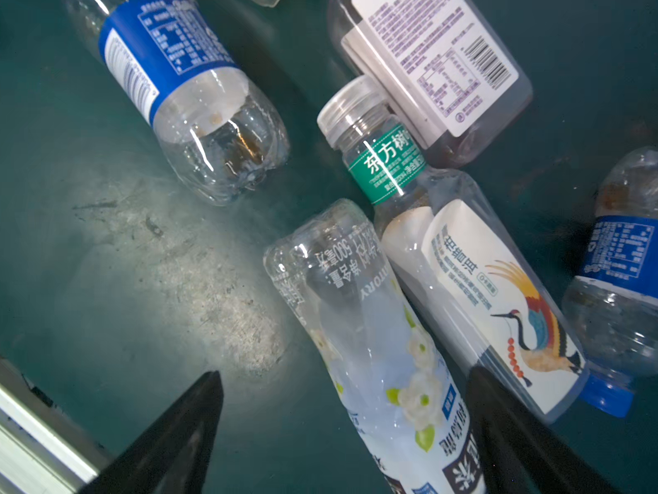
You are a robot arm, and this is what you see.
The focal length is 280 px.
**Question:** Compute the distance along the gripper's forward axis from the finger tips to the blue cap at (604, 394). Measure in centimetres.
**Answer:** 4.6 centimetres

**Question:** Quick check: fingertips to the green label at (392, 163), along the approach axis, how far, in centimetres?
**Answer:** 8.4 centimetres

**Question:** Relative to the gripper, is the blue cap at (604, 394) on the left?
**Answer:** No

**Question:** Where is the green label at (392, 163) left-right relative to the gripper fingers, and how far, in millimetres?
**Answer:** Right by 32 millimetres

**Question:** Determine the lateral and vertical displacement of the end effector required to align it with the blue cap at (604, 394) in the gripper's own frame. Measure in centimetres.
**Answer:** Right by 16.8 centimetres / down by 7.8 centimetres

